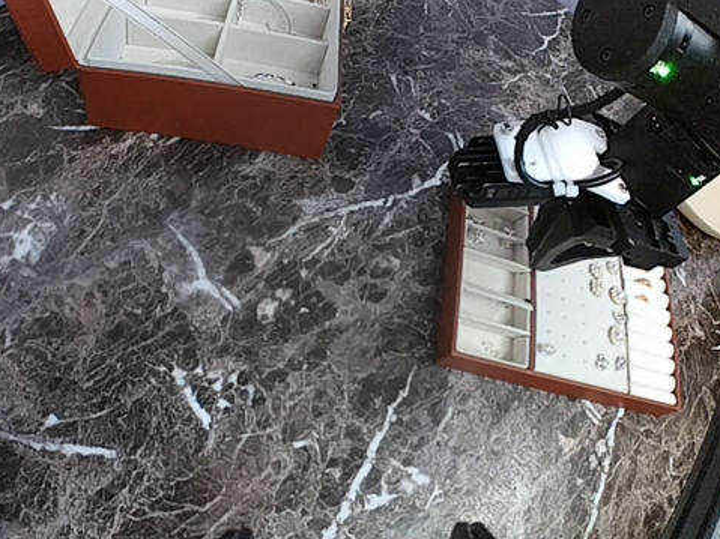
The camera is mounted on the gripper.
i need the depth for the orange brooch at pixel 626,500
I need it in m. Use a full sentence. I don't see an orange brooch.
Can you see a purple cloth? nope
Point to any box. 206,111
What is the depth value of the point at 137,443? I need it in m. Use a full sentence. From where the picture was taken, the point at 137,443 is about 0.250 m away.
